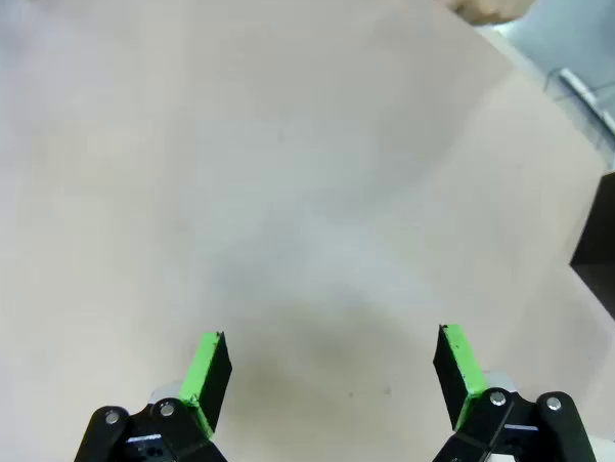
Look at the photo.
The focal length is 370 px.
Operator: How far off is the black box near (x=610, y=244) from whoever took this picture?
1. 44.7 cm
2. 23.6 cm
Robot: 2. 23.6 cm
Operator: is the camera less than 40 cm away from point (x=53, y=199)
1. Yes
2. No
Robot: 1. Yes
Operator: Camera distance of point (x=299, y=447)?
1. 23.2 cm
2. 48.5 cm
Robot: 1. 23.2 cm
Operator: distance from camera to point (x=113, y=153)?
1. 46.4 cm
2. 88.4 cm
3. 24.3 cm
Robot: 3. 24.3 cm
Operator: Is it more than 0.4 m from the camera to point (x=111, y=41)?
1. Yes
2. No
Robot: 2. No
